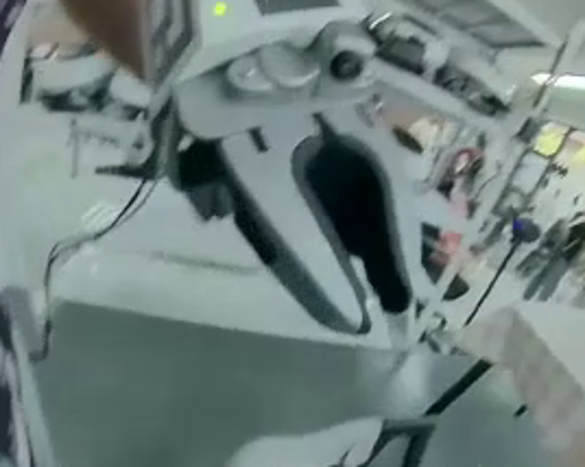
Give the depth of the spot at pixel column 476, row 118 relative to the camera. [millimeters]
Somewhere near 1091 millimeters.
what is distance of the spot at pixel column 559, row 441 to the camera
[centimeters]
Maybe 45.2 centimeters.
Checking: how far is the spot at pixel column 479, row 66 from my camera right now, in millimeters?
Close to 1084 millimeters.
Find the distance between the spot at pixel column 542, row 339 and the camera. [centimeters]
Somewhere near 58.1 centimeters.
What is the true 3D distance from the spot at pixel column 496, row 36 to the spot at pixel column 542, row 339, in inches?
Somewhere around 55.3 inches.
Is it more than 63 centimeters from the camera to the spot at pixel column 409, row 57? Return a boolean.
true
